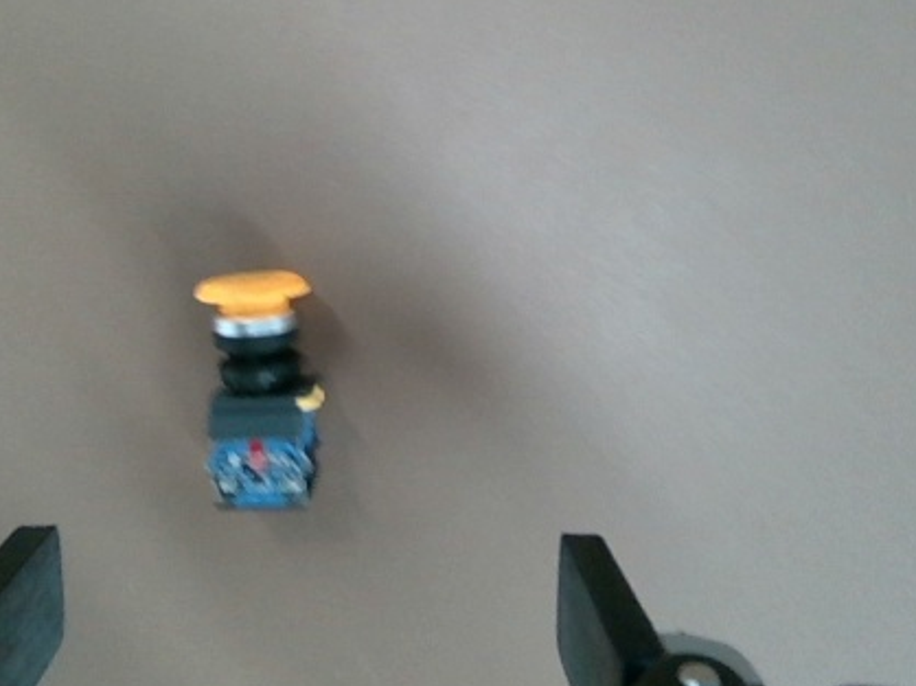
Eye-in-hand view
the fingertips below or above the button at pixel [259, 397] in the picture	below
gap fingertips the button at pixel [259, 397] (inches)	5
